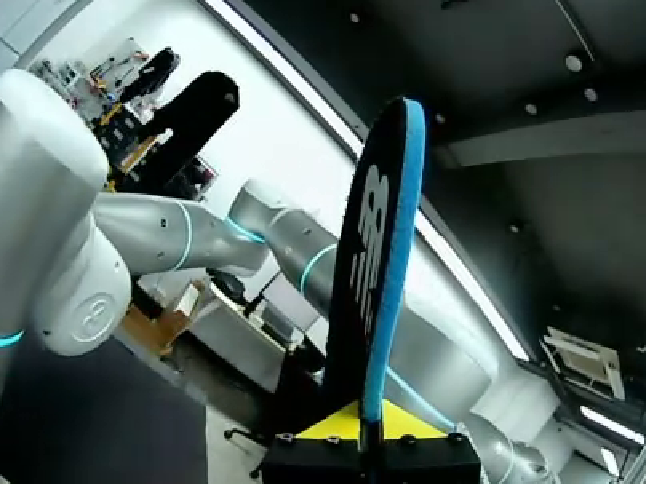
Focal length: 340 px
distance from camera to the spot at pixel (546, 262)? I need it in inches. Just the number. 125.8
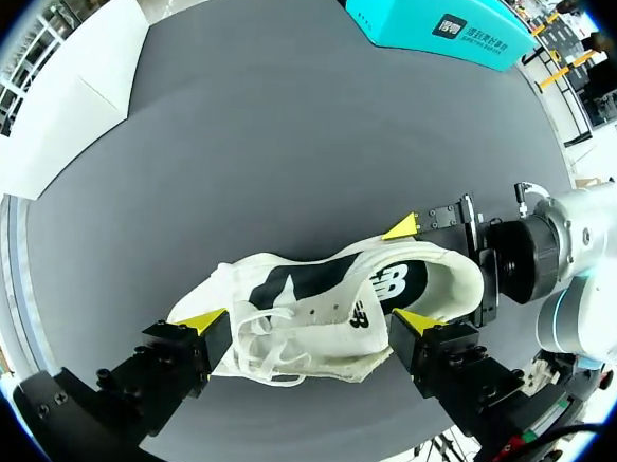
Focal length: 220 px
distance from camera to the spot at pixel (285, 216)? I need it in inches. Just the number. 9.1
